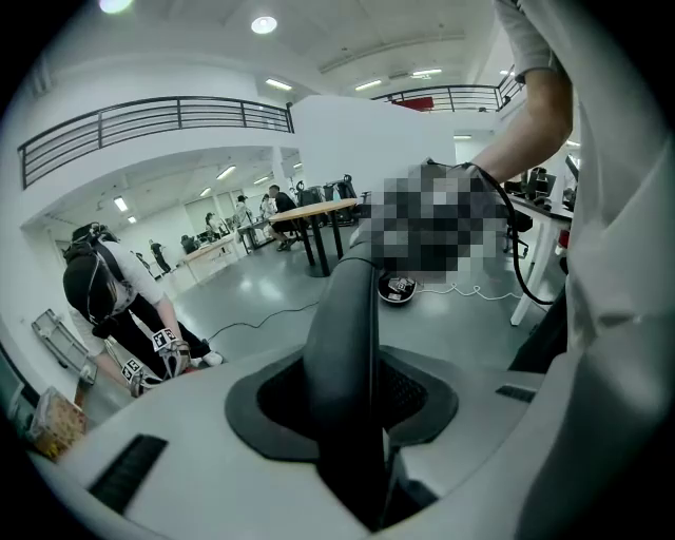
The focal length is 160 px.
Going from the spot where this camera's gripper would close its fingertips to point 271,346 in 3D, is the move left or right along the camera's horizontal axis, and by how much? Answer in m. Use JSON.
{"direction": "left", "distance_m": 0.494}

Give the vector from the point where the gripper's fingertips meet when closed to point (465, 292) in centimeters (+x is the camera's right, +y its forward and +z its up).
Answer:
(110.1, 104.1, -17.2)

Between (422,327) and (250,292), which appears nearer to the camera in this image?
(422,327)

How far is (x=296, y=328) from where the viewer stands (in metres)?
1.20

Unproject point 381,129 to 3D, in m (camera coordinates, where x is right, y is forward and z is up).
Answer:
(0.996, 2.874, 3.111)

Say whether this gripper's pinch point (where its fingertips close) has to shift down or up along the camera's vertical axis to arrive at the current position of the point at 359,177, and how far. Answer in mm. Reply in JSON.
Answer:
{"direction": "up", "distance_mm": 2261}

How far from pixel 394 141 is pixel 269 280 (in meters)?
3.80

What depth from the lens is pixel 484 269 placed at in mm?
1353

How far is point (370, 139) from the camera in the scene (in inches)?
121.45

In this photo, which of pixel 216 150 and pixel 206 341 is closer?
pixel 206 341

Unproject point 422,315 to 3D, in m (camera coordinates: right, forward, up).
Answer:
(0.631, 1.072, -0.366)

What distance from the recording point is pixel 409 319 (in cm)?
107.9

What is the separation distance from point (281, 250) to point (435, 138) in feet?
13.33

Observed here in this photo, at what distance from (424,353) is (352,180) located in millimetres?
3975

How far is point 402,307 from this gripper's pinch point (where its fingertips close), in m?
1.23

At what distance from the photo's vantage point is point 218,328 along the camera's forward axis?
130.4cm

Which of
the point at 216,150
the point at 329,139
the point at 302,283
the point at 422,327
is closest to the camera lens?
the point at 422,327

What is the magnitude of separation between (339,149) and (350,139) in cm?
37.7

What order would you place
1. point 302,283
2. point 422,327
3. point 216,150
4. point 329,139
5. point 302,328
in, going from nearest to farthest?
point 422,327, point 302,328, point 302,283, point 216,150, point 329,139

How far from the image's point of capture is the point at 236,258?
3.20m

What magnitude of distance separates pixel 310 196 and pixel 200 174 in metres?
3.38

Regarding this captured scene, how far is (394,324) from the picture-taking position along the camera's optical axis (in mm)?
1064

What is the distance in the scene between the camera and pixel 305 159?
3.99 meters

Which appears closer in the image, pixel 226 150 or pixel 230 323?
pixel 230 323

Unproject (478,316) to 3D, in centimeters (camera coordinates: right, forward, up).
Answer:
(103.3, 91.4, -37.0)

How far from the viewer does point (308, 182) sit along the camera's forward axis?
4.27 meters

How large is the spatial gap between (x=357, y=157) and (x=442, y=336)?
4012mm
